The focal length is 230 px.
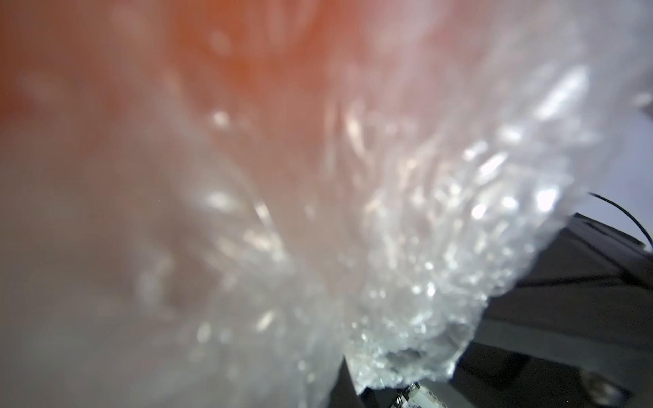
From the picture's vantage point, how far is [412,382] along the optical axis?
0.304 feet

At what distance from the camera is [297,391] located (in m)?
0.060

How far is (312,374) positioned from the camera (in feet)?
0.217

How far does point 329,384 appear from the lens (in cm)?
6.2
